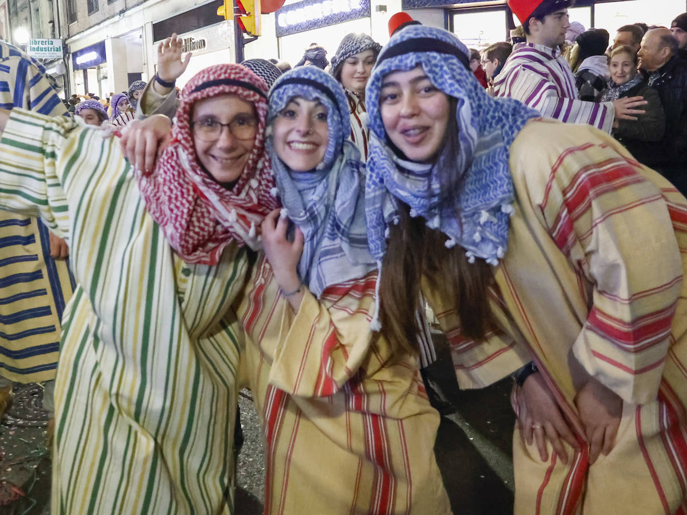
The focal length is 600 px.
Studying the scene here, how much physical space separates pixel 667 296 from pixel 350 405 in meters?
0.99

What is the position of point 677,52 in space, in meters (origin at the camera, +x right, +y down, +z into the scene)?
(2.45, -1.51, 4.36)

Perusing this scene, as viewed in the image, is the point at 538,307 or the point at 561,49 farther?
the point at 561,49

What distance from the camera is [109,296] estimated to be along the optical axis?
6.08 ft

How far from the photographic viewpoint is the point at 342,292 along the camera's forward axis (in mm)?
1911

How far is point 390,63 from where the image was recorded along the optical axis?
1.71m

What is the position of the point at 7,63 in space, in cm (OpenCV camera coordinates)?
(-148, -86, 269)

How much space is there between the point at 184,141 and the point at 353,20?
10.9 meters

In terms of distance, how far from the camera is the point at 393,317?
5.87ft

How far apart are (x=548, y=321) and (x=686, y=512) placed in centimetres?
69

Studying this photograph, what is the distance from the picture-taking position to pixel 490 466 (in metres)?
2.68

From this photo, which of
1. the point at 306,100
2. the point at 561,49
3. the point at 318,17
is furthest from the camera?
the point at 318,17

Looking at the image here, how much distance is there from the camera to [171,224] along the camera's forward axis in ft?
5.82

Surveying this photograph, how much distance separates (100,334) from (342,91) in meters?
1.12

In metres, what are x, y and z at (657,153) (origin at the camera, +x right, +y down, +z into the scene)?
(2.33, -0.77, 4.41)

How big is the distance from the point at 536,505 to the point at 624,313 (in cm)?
73

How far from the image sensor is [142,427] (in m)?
1.91

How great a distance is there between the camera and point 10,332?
9.14ft

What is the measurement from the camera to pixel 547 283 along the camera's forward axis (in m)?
1.68

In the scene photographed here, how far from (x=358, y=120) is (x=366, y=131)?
0.33 ft

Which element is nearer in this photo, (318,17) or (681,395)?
(681,395)

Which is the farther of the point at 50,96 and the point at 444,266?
the point at 50,96

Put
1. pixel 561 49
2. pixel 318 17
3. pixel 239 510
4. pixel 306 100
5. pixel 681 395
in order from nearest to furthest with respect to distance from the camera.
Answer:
pixel 681 395
pixel 306 100
pixel 239 510
pixel 561 49
pixel 318 17
